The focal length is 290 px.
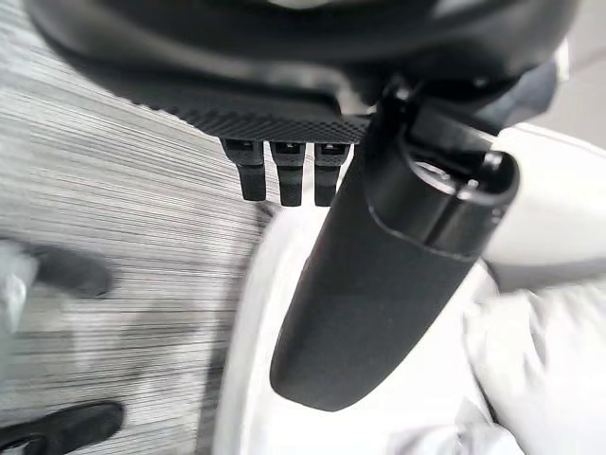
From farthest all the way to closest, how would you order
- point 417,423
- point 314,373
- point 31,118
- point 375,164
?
point 31,118
point 417,423
point 314,373
point 375,164

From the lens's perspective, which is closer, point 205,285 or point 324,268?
point 324,268

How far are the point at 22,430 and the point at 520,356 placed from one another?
2.592ft

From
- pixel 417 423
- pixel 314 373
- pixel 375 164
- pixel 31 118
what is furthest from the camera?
pixel 31 118

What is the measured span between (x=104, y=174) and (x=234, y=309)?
0.38 m

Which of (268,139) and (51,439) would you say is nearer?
(268,139)

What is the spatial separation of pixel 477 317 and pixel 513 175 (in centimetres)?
48.1

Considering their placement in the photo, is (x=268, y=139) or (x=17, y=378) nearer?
(x=268, y=139)

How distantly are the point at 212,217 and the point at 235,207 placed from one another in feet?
0.20

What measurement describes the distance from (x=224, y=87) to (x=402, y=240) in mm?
43

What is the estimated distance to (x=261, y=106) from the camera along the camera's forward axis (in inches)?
2.22

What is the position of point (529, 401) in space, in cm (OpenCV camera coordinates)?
(31.4, 23.9, 42.5)

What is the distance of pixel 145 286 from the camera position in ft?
1.90

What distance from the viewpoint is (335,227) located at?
6.2cm

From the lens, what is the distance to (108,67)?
0.157 ft

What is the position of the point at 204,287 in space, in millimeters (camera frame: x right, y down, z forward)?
(-251, 108, 642)

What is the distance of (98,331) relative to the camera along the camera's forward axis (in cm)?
53.0

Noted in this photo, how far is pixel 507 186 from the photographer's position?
0.05 metres

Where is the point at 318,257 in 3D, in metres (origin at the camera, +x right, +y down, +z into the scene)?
(0.000, 0.004, 0.067)

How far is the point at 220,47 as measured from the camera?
0.04 m

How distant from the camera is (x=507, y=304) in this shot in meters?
0.48

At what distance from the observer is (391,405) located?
1.121 ft

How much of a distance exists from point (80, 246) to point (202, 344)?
29.9cm
